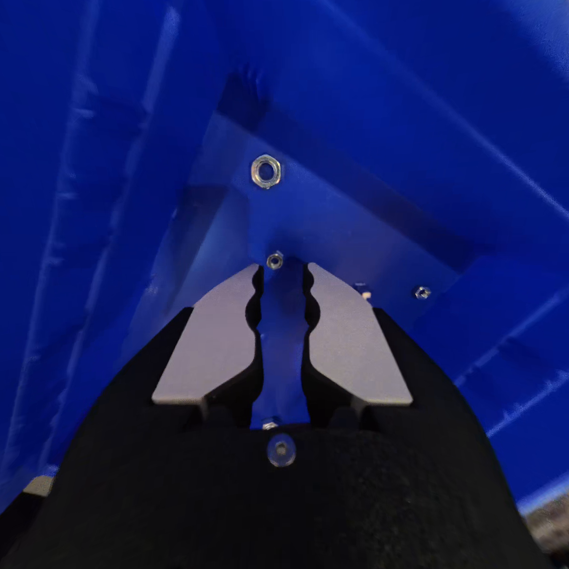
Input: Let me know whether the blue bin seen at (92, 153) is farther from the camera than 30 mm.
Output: yes
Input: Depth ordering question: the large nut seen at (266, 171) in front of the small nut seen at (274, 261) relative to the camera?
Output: yes
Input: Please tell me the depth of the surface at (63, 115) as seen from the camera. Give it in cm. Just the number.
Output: 5.9
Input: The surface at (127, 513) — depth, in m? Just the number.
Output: 0.041
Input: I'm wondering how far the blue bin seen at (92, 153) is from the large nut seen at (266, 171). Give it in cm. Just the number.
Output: 8.4
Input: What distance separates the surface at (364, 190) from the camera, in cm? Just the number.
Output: 14.1
